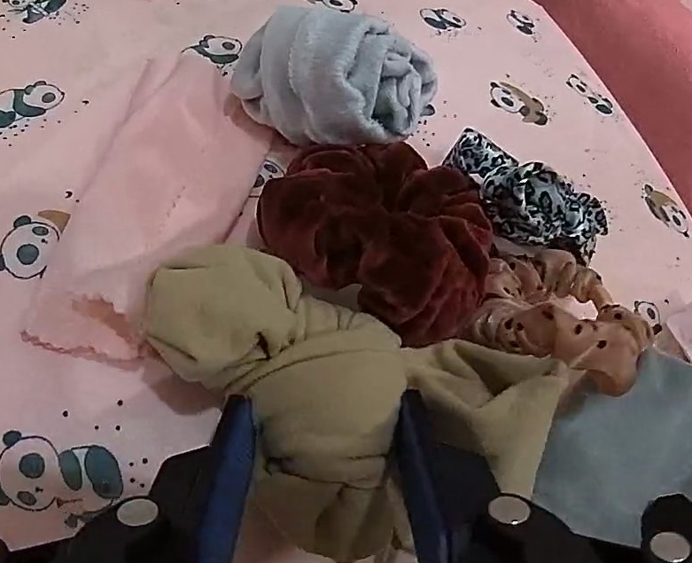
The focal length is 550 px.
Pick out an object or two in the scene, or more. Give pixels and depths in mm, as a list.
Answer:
- beige pouch [307, 372]: 112 mm

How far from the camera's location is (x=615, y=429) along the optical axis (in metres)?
0.146

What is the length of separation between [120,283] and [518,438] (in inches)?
4.45

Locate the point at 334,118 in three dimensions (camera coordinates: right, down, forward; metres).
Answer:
(-0.003, -0.050, 0.163)

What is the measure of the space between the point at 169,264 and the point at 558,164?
197mm

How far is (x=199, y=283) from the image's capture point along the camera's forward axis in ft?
0.374

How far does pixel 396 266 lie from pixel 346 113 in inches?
2.18

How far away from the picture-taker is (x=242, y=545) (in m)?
0.123

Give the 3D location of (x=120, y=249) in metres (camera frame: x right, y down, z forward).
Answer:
(-0.067, -0.009, 0.151)

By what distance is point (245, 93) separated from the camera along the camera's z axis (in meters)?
0.182

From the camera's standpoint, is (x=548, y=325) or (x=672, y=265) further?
(x=672, y=265)

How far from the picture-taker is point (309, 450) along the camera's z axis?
10.8 centimetres

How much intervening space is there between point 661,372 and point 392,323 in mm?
92

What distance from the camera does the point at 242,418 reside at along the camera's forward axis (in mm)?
107

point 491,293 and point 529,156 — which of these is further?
point 529,156

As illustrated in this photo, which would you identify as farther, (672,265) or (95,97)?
(672,265)

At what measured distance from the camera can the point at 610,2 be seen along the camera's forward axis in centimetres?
36.9

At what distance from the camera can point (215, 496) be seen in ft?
0.271
